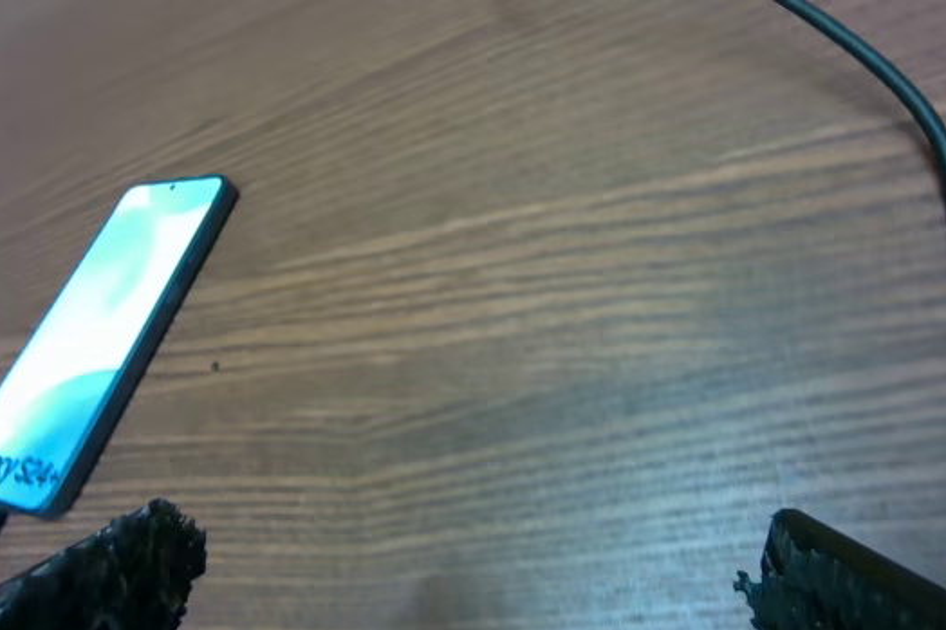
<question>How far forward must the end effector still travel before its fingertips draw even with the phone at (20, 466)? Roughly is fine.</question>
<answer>For the fingertips to be even with the phone, the arm must advance 10 centimeters.</answer>
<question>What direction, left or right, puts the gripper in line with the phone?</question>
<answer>For alignment with the phone, the direction of travel is left.</answer>
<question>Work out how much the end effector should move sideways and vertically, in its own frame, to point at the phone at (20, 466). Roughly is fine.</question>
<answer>To line the gripper up with the phone at (20, 466) in its own frame, it should move 18 centimeters left and 7 centimeters down.</answer>
